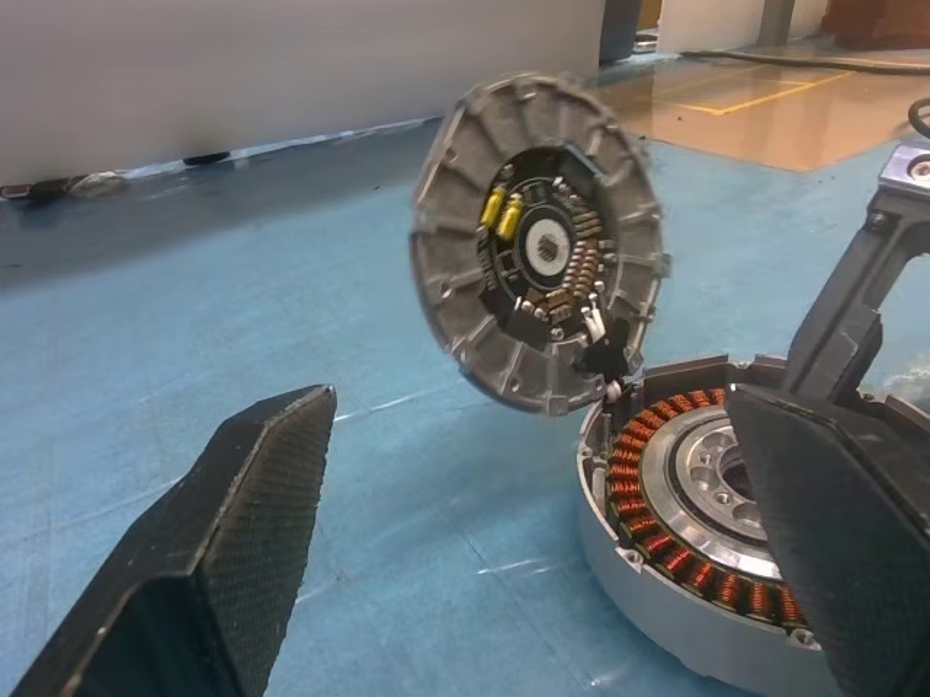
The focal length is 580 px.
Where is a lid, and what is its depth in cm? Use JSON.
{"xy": [541, 265], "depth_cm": 15.9}
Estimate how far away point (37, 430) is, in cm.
24.3
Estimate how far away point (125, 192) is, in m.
0.540
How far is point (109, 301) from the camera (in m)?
0.345
